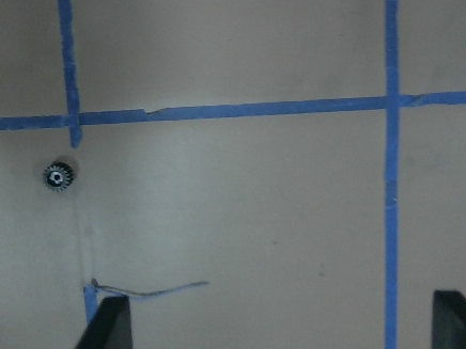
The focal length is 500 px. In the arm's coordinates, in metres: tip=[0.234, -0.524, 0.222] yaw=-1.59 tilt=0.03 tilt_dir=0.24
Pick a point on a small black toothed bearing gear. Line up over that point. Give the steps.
Small black toothed bearing gear: pixel (58, 176)
Where the gripper would land: (259, 173)
Offset right in the image ≈ -0.157 m
Offset up in the image ≈ 0.003 m
Image right, in the arm's axes = (cos(yaw), sin(yaw)) = (cos(-1.59), sin(-1.59)) = (-0.019, -1.000)
Image up, in the arm's axes = (-sin(yaw), cos(yaw)) = (1.000, -0.019)
Move = offset right × image right + offset up × image up = -0.157 × (-0.019, -1.000) + 0.003 × (1.000, -0.019) = (0.006, 0.157) m
New position = tip + move = (0.234, -0.524) + (0.006, 0.157) = (0.240, -0.367) m
Length of the move = √(0.006² + 0.157²) = 0.157 m
Lined up before moving (within 0.02 m)? 0.157 ≥ 0.02, so no
